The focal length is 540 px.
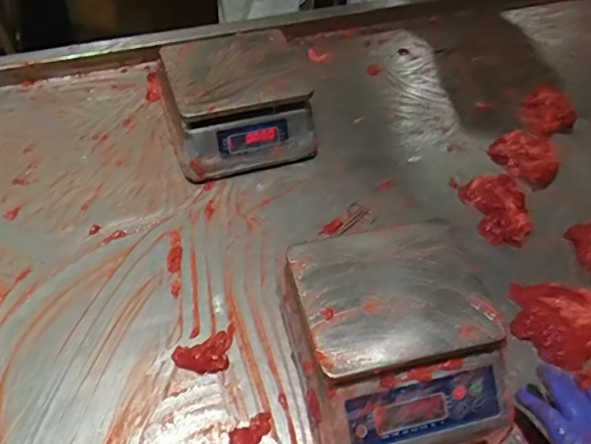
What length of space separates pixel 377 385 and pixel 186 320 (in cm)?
29.1

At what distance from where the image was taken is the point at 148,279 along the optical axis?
806 millimetres

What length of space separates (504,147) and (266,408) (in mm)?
606

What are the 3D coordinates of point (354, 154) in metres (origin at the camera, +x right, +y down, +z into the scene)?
(0.109, -0.123, 0.998)

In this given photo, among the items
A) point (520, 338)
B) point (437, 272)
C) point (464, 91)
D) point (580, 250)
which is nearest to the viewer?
point (437, 272)

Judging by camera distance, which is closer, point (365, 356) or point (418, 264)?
point (365, 356)

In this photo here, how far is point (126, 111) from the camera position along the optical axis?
1012mm

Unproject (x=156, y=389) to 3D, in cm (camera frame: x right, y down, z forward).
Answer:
(-18.1, 21.7, 70.4)

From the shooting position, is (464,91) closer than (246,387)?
No

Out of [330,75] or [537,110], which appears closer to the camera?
[537,110]

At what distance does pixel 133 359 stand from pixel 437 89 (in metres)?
0.736

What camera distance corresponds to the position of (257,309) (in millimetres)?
779

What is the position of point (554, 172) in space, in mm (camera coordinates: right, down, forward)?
(437, -83, 916)

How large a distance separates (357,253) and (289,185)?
0.271 meters

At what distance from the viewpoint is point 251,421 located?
2.218ft

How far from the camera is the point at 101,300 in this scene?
783mm

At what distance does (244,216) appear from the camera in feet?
2.908

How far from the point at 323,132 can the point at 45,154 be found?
1.603 ft

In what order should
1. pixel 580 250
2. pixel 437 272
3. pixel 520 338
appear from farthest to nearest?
pixel 580 250
pixel 520 338
pixel 437 272

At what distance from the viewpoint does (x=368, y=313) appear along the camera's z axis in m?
0.634

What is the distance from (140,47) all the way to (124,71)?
0.057m

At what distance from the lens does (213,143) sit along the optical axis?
88.5cm

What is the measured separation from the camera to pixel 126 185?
36.22 inches
